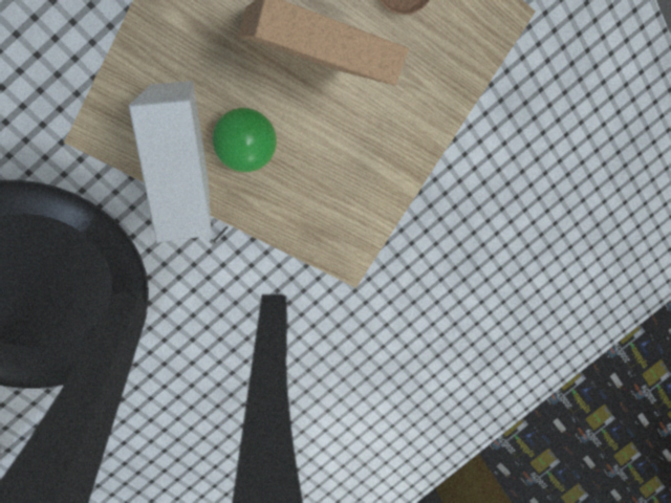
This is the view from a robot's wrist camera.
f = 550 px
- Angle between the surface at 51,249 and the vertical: 90°
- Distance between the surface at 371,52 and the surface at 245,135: 148 millimeters
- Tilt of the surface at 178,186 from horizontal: 0°
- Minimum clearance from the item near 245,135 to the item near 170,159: 9 millimeters
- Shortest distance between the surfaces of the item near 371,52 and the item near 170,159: 56 millimeters
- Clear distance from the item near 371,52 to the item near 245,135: 54 millimeters
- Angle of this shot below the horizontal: 65°
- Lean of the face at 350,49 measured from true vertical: 90°
